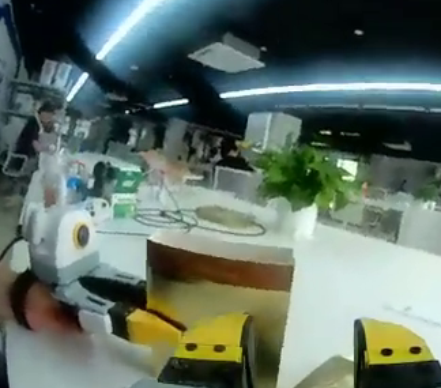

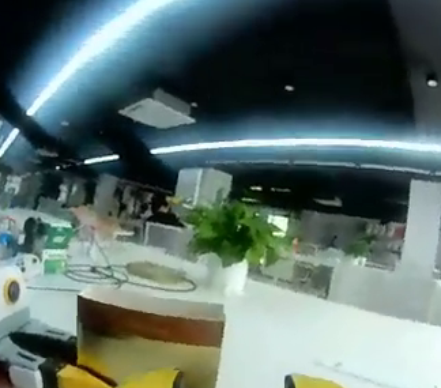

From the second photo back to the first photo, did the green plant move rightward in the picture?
yes
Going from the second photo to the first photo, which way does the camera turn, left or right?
left
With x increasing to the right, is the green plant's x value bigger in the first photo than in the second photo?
yes
